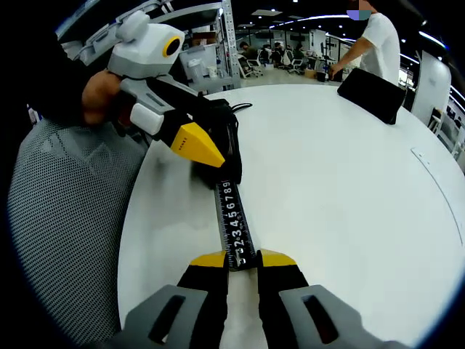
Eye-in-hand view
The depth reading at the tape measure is 11.7cm.
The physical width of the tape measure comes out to 2.4cm.
